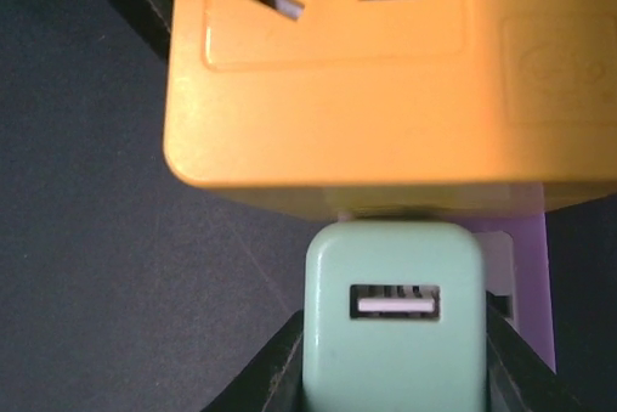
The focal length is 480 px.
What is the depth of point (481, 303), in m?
0.07
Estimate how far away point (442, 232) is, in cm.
7.0
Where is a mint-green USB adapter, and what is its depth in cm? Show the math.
Location: (396, 295)
Opposite edges: (304, 339), (484, 339)
Apparent span = 484 - 304 = 180 px
Physical span ≈ 2.5 cm
Distance from the camera = focal length × physical span / apparent span = 480 × 2.5 / 180 = 6.7 cm
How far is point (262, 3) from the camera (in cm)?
5.9
